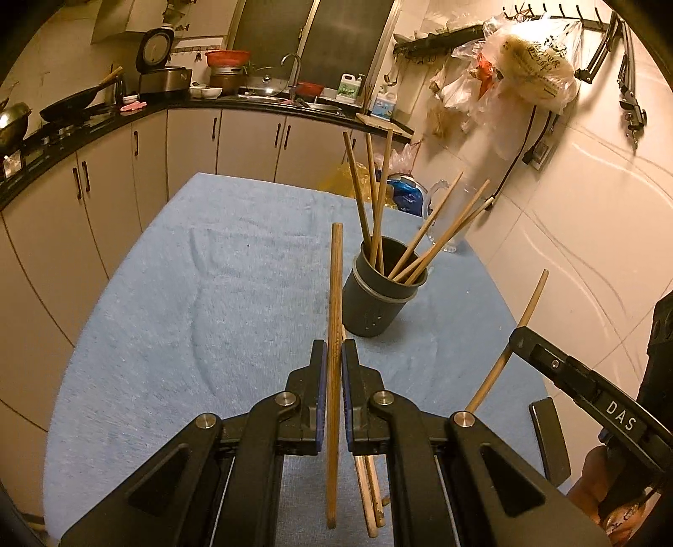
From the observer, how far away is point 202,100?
1036mm

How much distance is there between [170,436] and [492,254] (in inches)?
33.20

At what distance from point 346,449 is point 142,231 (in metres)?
1.53

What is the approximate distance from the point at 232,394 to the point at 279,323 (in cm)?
10.4

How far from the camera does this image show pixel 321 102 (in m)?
1.51

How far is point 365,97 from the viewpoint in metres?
1.48

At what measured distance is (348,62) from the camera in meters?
1.40

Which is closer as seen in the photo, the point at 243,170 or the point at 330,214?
the point at 330,214

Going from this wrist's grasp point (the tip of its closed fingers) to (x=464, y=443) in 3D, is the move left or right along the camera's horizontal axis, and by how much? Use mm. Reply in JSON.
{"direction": "right", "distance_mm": 36}

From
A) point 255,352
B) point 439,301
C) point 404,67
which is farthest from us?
point 404,67

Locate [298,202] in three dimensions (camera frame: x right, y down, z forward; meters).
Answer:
(-0.075, -0.161, 0.515)

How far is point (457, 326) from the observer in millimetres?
380

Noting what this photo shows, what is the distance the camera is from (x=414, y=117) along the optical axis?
1.25 m

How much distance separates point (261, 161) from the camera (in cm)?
133.8

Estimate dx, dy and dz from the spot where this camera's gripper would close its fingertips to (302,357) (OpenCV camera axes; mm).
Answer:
(-35, 49, 144)

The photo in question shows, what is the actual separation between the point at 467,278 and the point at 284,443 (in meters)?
0.53

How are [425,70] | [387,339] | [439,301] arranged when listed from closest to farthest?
[387,339], [439,301], [425,70]

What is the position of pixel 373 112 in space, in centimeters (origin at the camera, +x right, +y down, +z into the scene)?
(26.9, -115.8, 150.1)

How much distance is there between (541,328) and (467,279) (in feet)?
0.83

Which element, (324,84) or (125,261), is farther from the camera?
(324,84)

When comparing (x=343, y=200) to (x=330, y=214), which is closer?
(x=330, y=214)

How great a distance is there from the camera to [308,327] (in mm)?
306

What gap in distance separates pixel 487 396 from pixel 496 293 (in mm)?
280

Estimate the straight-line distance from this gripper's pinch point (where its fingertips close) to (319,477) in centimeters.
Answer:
15.2

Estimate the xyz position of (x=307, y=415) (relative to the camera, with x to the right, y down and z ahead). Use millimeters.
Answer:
(-9, 43, 74)

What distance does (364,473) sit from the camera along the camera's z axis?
0.19 meters

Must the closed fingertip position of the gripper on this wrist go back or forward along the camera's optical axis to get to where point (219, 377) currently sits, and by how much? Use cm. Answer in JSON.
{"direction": "forward", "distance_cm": 9.8}
